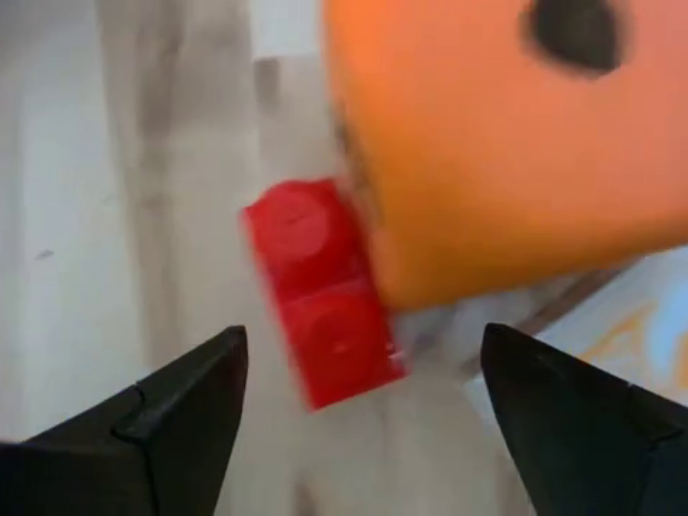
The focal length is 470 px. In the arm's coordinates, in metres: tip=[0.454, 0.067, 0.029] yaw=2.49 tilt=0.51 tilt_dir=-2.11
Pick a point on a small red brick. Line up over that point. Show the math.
Small red brick: at (321, 293)
Where the gripper would land: (368, 342)
Offset right in the picture ≈ -0.013 m
Offset up in the picture ≈ 0.013 m
Picture right, in the arm's axes = (cos(yaw), sin(yaw)) = (cos(2.49), sin(2.49)) = (-0.795, 0.606)
Picture up, in the arm's axes = (-sin(yaw), cos(yaw)) = (-0.606, -0.795)
Move = offset right × picture right + offset up × picture up = -0.013 × (-0.795, 0.606) + 0.013 × (-0.606, -0.795) = (0.002, -0.018) m
New position = tip + move = (0.454, 0.067) + (0.002, -0.018) = (0.456, 0.049) m
Distance to move = √(0.002² + (-0.018)²) = 0.018 m
Lined up already (within 0.02 m)? 0.018 < 0.02, so yes
